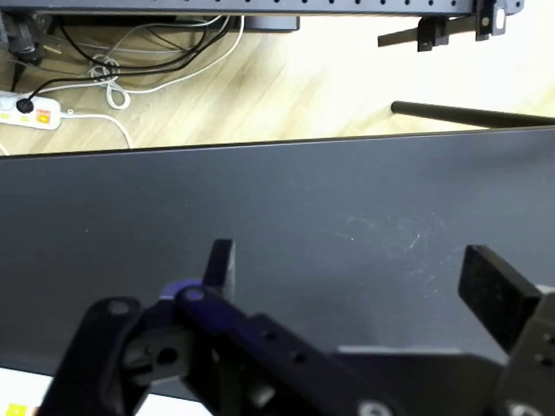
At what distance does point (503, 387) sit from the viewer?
0.249 ft

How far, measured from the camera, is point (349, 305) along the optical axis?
1.893 ft

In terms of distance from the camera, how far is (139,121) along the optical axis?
3.792 feet

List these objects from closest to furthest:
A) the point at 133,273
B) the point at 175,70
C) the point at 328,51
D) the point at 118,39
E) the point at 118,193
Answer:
the point at 118,193
the point at 133,273
the point at 118,39
the point at 175,70
the point at 328,51

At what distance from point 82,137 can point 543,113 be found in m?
1.52

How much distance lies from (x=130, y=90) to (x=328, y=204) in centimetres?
81.7

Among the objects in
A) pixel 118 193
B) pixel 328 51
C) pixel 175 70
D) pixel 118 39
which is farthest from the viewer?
pixel 328 51

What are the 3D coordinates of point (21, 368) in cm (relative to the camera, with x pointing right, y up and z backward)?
(-28.9, -18.2, -47.3)

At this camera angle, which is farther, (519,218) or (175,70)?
(175,70)

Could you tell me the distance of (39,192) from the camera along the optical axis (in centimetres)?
42.3

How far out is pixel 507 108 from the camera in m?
1.47

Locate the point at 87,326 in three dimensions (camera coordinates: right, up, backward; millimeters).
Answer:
(-45, -28, -100)

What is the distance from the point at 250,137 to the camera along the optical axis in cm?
125.8

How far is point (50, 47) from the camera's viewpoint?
3.395 ft

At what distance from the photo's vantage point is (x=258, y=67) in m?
1.20

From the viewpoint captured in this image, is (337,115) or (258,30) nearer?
(258,30)

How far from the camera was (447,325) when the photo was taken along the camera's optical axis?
25.23 inches

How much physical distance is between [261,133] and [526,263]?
2.643ft

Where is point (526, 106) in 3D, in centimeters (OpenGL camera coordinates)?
(86.5, 35.5, -149.1)

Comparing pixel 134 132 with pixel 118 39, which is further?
pixel 134 132

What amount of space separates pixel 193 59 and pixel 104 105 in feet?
0.88

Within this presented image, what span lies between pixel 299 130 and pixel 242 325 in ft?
4.02

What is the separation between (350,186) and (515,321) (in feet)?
1.31
